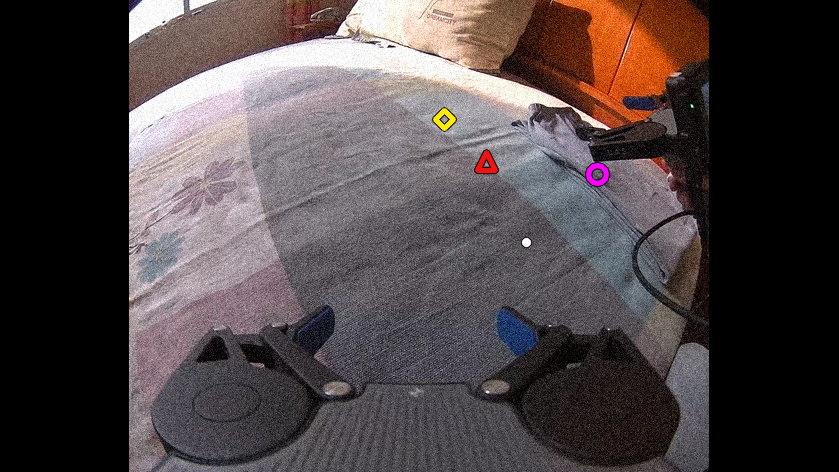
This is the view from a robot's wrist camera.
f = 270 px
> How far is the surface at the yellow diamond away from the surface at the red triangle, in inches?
4.6 in
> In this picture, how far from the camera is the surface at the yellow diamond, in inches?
14.8 in
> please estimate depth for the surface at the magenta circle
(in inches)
11.7 in
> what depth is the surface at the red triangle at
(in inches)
12.2 in
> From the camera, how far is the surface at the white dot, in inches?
9.2 in
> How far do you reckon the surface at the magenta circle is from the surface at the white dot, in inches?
7.2 in
